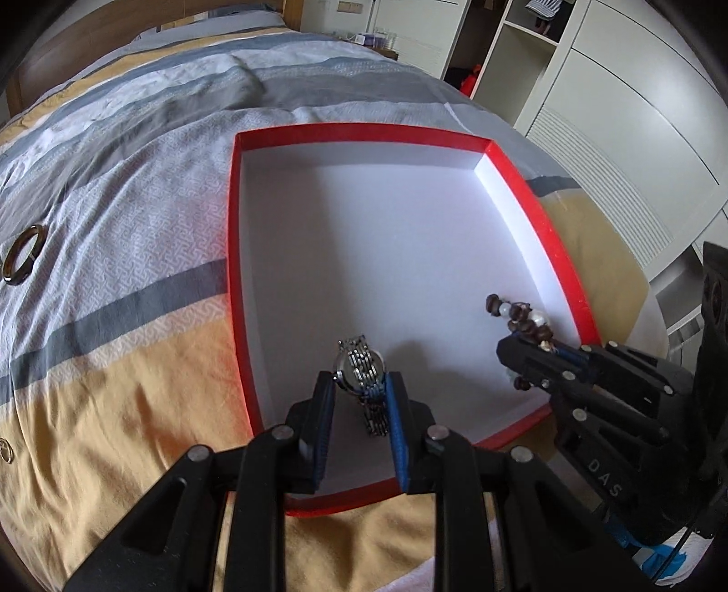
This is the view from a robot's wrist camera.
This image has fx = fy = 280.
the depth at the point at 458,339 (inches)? About 6.1 in from the camera.
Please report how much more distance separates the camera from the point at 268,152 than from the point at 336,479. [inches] by 2.0 in
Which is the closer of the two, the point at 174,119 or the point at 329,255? The point at 329,255, I think.
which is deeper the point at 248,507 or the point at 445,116 The point at 445,116.
